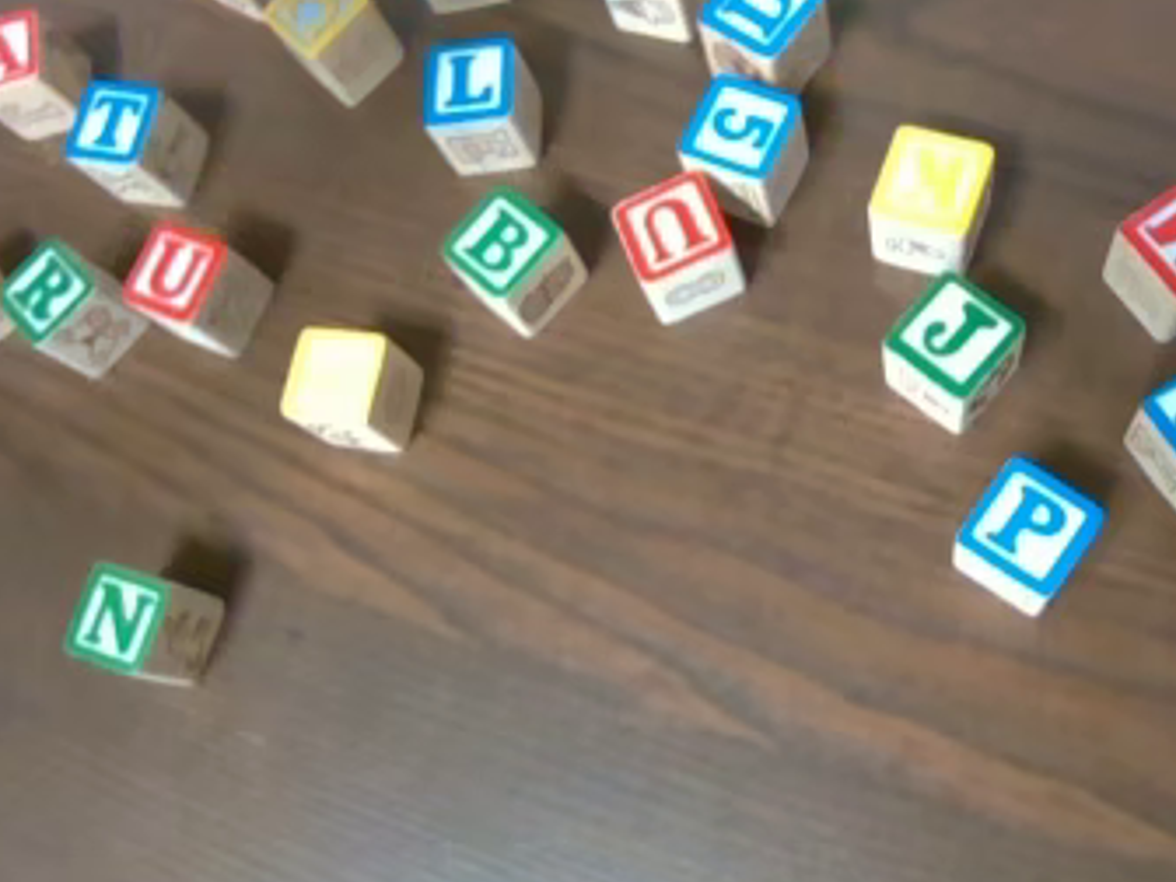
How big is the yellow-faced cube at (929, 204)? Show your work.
Actual size ≈ 3.9 cm
Opposite edges: (914, 266), (947, 134)
Size in pixels = √((947 - 914)² + (266 - 134)²) = 136 px
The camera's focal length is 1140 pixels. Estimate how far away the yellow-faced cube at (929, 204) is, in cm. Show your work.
Distance = focal length · actual size / size in pixels = 1140 · 3.9 / 136 = 32.7 cm
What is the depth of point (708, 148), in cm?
34.8
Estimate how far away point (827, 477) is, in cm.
35.2
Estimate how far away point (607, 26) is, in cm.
39.9
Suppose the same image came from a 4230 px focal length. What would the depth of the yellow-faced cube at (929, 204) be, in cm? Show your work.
Distance = focal length · actual size / size in pixels = 4230 · 3.9 / 136 = 121.3 cm
